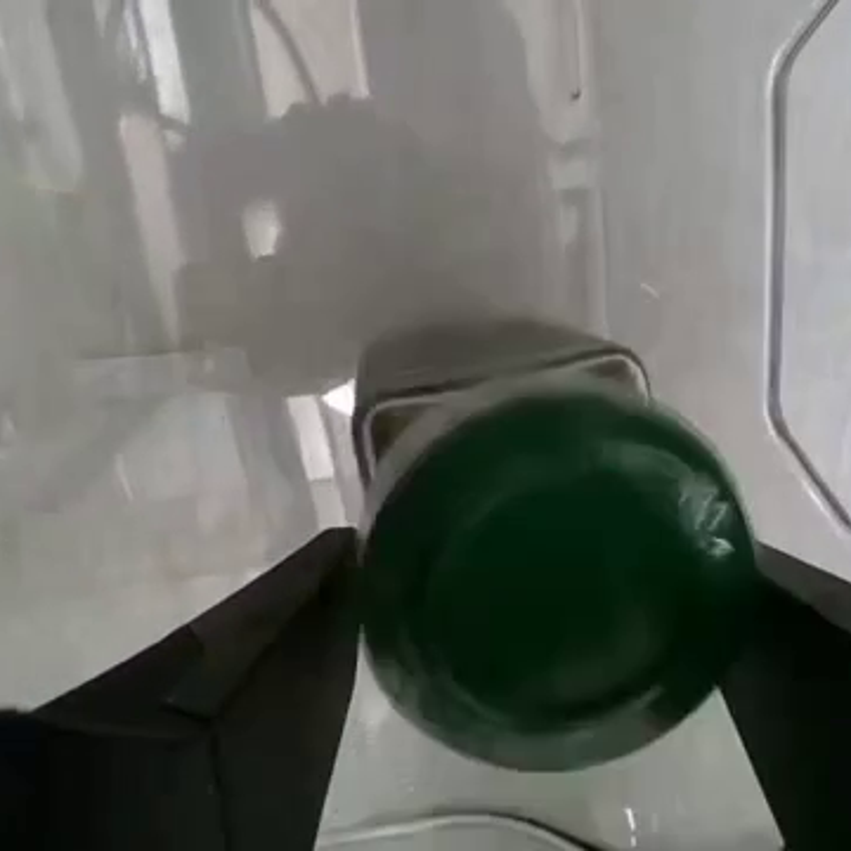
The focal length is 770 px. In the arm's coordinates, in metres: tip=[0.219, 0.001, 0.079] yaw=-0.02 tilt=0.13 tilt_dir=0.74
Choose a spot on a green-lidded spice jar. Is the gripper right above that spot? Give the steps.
Green-lidded spice jar: pixel (551, 575)
Going straight down, the gripper lands at: (533, 560)
Offset right in the picture: about -0.002 m
Offset up in the picture: about 0.010 m
Picture right, in the arm's axes = (cos(yaw), sin(yaw)) = (cos(-0.02), sin(-0.02)) = (1.000, -0.020)
Picture up, in the arm's axes = (-sin(yaw), cos(yaw)) = (0.020, 1.000)
Move = offset right * picture right + offset up * picture up = -0.002 * (1.000, -0.020) + 0.010 * (0.020, 1.000) = (-0.002, 0.010) m
Target = tip + move = (0.219, 0.001) + (-0.002, 0.010) = (0.217, 0.011) m
Length of the move = sqrt((-0.002)^2 + 0.010^2) = 0.010 m
Lined up (within 0.02 m)? 0.010 < 0.02, so yes
